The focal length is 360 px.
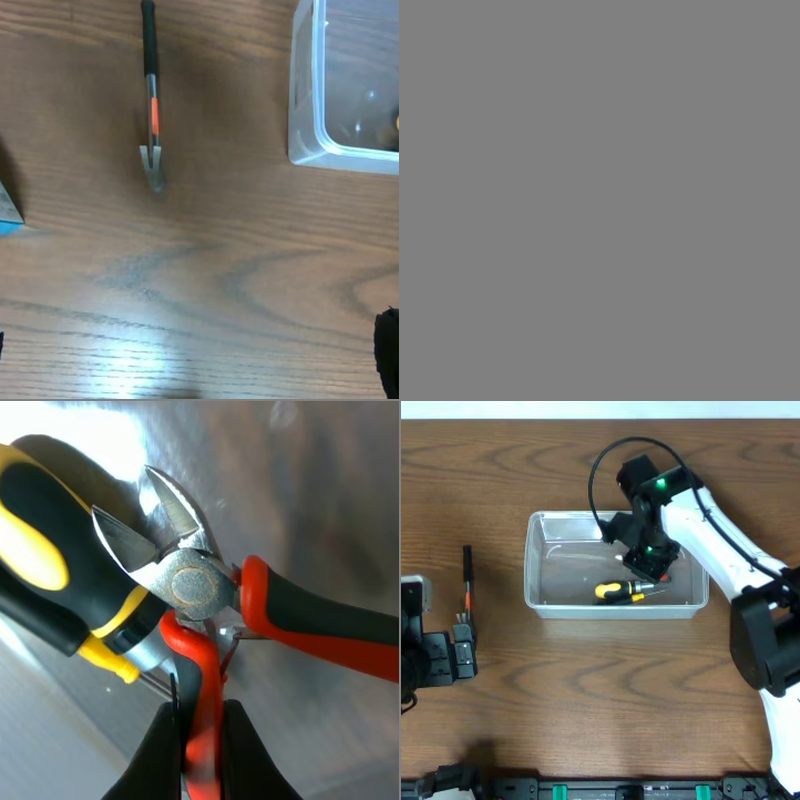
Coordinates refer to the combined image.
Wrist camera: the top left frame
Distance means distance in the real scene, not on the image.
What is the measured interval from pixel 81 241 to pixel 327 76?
289mm

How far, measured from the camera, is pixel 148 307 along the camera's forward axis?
1.051ft

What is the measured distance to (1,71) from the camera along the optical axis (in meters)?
0.334

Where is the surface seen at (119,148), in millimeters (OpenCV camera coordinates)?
(-75, -47, 335)

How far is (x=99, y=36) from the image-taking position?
347 millimetres

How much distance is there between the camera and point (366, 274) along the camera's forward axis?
13.48 inches

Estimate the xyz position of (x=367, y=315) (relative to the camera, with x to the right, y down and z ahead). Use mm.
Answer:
(158, 109, 338)

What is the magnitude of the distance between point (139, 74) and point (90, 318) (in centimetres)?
23.0

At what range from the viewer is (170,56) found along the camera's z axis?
13.81 inches

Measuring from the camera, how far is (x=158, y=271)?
0.325m

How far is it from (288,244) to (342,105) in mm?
150

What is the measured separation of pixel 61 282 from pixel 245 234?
0.171 m

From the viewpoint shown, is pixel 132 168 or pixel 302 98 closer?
pixel 302 98

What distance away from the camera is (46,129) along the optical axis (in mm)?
331

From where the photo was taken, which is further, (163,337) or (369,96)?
(369,96)

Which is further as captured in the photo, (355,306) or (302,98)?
(355,306)

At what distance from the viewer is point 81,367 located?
30.9 centimetres
